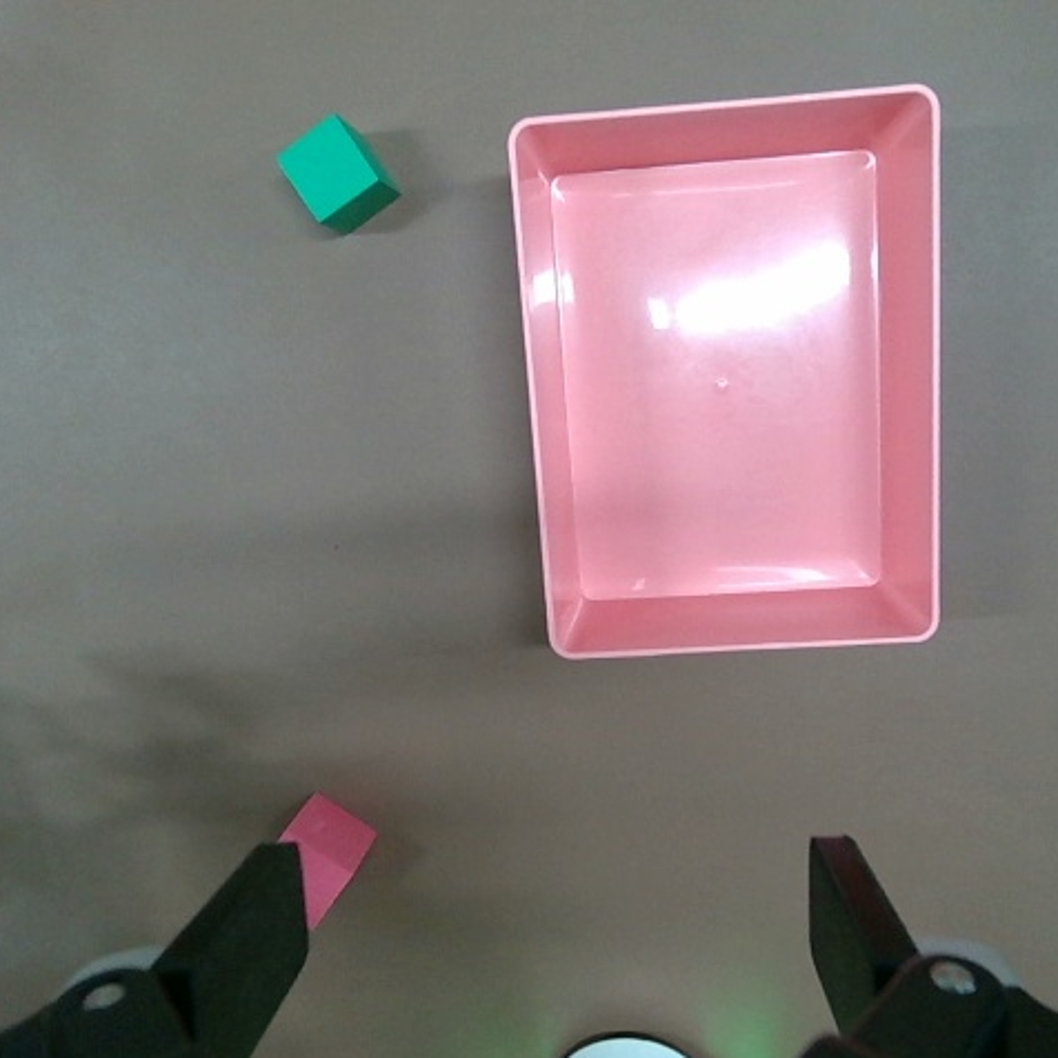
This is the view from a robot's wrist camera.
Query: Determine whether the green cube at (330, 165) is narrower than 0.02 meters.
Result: No
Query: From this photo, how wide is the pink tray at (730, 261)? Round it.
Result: 0.24 meters
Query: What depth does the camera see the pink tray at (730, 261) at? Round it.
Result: 0.58 meters
